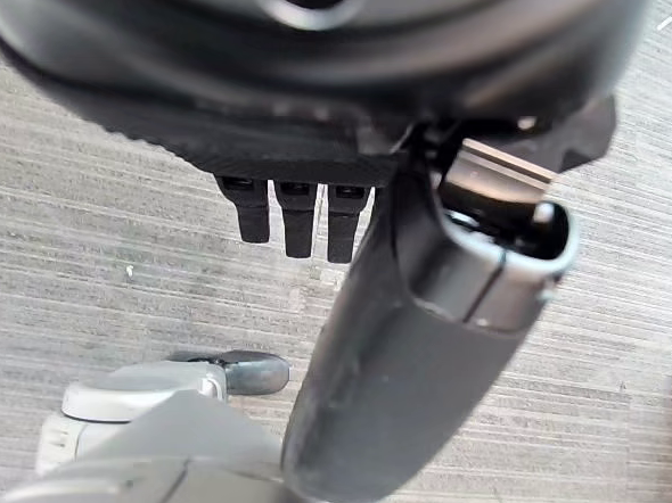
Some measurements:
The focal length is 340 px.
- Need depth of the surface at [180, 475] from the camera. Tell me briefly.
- Its depth is about 4.8 inches.
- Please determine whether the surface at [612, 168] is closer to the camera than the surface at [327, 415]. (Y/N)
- N.
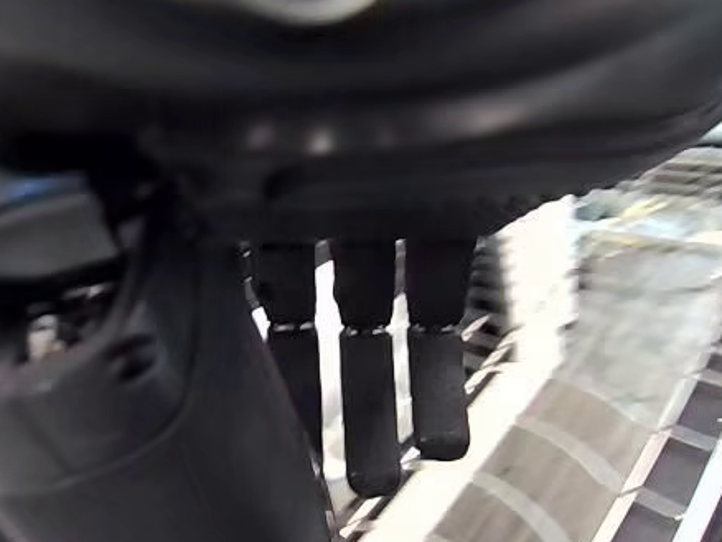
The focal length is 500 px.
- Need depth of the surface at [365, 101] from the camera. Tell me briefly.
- Its depth is about 2.0 inches.
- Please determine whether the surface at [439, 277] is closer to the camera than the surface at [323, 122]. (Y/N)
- N.
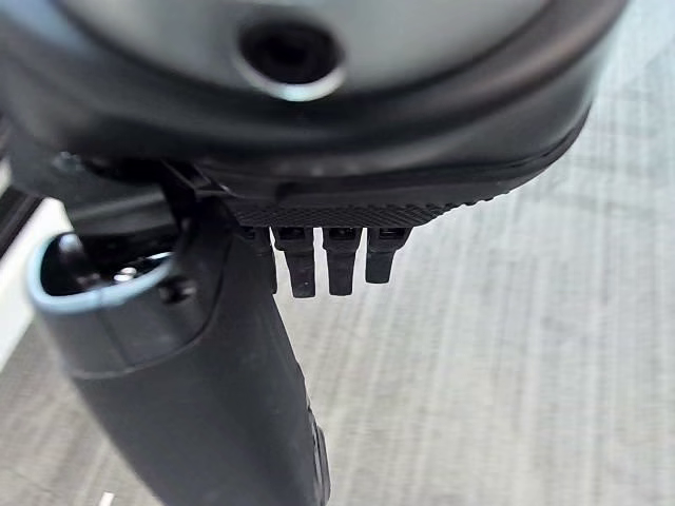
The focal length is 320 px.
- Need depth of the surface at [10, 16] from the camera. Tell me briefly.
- Its depth is about 1.4 inches.
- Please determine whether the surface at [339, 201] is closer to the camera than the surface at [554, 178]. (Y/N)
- Y.
